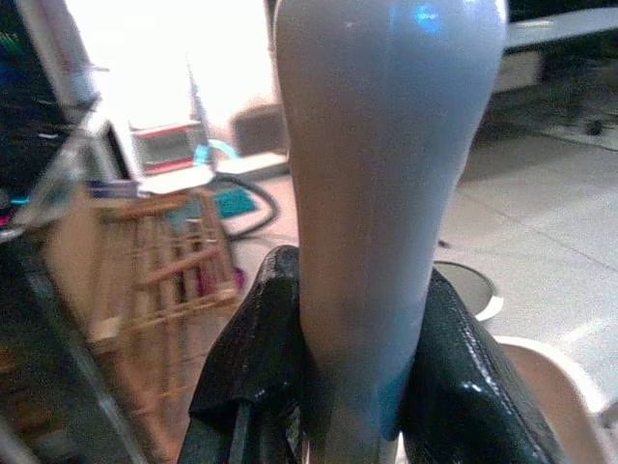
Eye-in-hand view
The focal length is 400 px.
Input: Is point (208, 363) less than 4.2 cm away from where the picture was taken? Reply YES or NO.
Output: NO
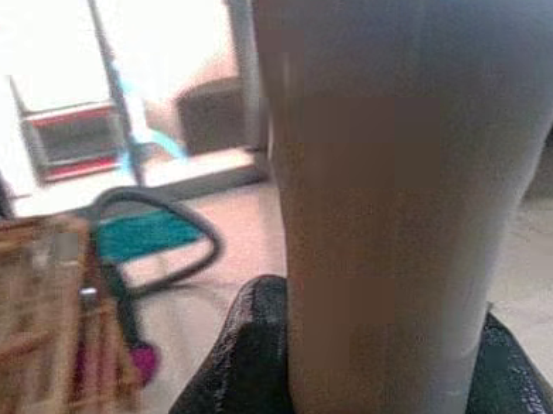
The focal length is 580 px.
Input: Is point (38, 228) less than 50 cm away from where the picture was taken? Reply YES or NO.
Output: NO
